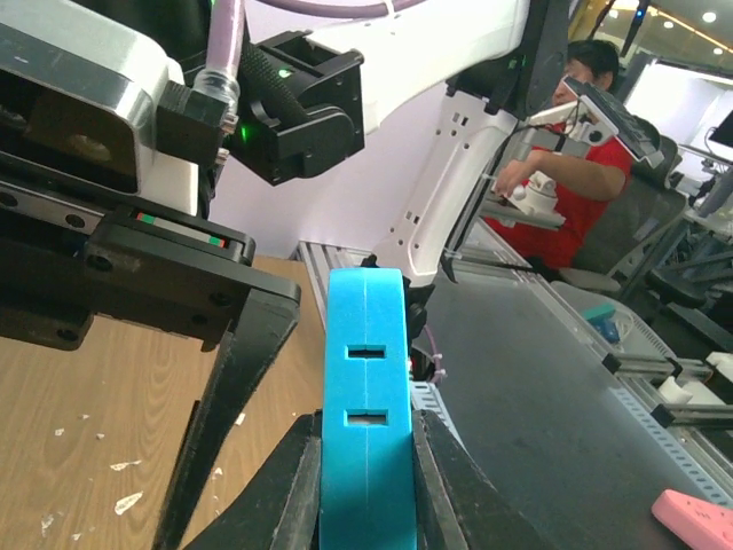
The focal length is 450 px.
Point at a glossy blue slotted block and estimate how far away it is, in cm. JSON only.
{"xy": [368, 481], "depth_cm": 7.6}
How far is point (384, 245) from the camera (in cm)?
48.4
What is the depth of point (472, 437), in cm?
53.3
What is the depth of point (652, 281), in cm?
257.0
